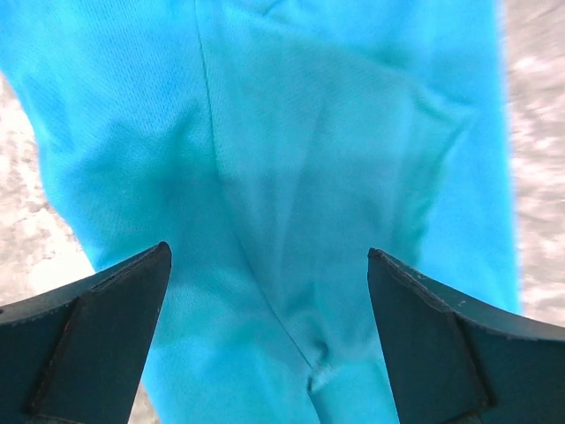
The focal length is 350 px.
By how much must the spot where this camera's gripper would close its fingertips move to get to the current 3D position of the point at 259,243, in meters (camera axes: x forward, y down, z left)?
(0.027, -0.003, 0.005)

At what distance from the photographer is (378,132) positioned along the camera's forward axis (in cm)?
17.5

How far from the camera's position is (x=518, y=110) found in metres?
0.191

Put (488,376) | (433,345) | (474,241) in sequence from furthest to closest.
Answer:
(474,241)
(433,345)
(488,376)

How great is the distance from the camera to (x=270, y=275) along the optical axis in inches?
7.11

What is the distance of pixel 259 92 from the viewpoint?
0.159 metres

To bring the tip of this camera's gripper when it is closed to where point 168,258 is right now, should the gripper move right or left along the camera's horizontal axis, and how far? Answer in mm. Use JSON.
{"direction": "left", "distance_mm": 43}

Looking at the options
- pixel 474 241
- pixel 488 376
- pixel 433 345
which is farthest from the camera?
pixel 474 241

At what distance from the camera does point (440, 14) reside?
0.546 feet

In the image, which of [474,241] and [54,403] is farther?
[474,241]

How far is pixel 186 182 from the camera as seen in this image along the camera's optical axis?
0.162 metres

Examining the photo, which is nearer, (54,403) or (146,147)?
(54,403)

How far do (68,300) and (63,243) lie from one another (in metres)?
0.093

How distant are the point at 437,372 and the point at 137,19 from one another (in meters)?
0.161

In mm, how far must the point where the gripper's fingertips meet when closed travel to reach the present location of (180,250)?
44

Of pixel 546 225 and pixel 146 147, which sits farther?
pixel 546 225

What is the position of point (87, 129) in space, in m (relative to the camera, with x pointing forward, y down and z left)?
(0.143, -0.035, 0.081)

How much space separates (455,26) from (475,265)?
136 millimetres

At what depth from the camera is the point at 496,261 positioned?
0.711 feet

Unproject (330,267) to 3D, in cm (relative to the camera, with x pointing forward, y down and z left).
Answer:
(18.9, 2.9, -2.7)

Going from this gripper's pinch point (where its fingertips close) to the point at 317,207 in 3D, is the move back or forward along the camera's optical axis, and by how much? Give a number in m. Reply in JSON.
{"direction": "forward", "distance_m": 0.031}

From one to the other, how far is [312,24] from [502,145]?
12.7 cm

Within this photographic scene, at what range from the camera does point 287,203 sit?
0.176 m

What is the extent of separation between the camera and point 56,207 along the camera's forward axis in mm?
147

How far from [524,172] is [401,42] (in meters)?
0.111

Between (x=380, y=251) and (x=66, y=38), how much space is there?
0.151 m

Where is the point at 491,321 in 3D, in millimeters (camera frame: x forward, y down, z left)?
(73, 23, -45)
